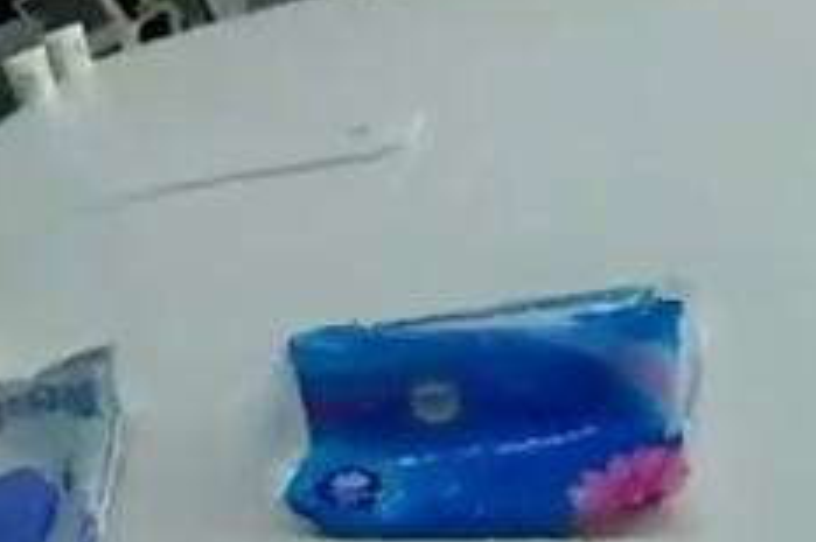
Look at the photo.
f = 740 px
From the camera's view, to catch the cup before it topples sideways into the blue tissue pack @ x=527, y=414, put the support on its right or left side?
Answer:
right
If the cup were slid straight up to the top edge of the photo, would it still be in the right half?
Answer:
no
